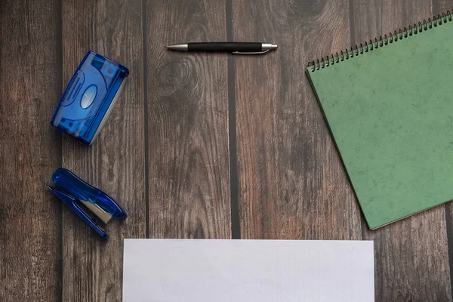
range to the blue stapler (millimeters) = 905
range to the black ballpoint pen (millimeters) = 918
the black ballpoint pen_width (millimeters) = 10
